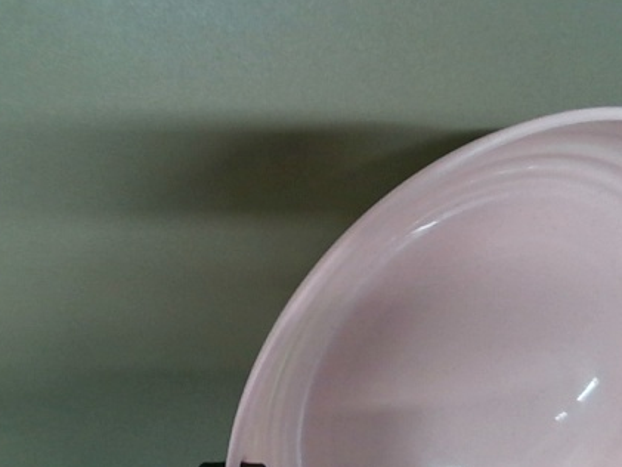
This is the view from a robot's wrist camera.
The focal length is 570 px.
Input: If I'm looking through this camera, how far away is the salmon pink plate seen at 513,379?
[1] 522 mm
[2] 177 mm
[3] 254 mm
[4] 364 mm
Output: 2
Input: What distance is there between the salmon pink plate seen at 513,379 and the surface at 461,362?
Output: 19 mm.
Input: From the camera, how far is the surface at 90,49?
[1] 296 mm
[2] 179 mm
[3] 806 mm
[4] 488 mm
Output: 2
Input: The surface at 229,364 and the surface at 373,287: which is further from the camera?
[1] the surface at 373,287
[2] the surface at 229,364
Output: 2
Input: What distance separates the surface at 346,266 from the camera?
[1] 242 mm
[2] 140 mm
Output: 2
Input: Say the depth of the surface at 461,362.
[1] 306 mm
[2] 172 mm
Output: 2
